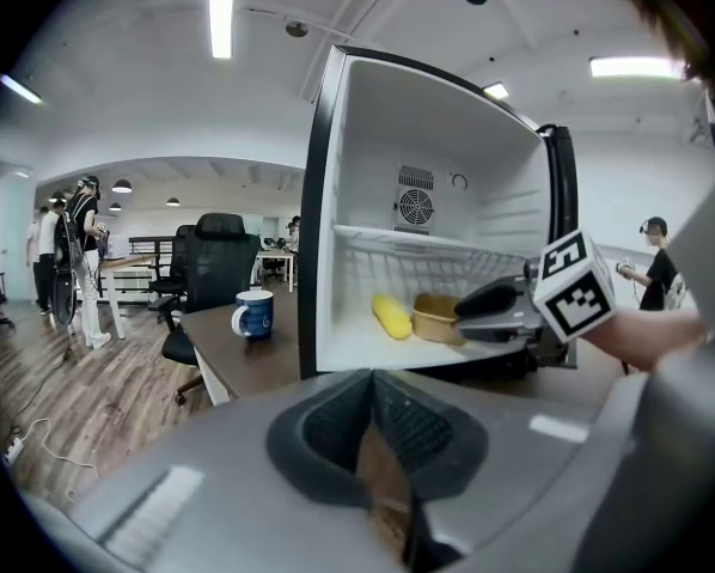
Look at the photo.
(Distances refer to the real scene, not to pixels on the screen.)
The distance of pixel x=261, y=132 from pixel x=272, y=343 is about 321.2 centimeters.
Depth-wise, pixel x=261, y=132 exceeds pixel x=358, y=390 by 192.4 centimeters.
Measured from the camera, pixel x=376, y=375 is 10.1 centimeters away.
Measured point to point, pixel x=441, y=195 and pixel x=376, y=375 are 44.6 centimeters apart.
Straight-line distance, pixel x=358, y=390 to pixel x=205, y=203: 500.2 centimeters.
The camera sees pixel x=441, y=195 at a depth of 38.9 centimeters.
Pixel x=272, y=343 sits 34.4 centimeters from the camera.
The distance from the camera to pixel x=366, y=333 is 30.9 centimeters.
